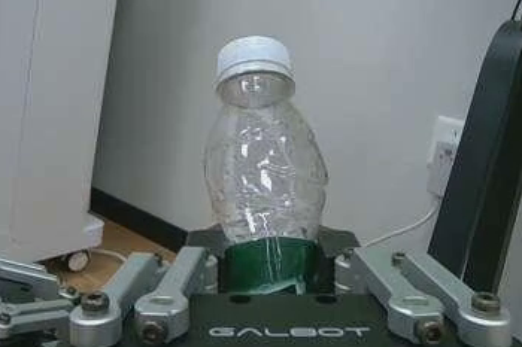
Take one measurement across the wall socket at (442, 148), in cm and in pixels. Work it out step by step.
Physical size ≈ 12.3 cm
Edges: (432, 192), (450, 118)
Size in pixels = √((450 − 432)² + (192 − 118)²) = 76 px
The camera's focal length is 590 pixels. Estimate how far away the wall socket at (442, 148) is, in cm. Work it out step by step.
Depth = focal length × physical size / size in pixels = 590 × 12.3 / 76 = 95.5 cm
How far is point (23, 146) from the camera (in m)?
0.958
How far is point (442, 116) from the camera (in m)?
0.949
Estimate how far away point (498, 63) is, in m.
0.668
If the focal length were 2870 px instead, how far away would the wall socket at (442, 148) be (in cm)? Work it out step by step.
Depth = focal length × physical size / size in pixels = 2870 × 12.3 / 76 = 464.5 cm
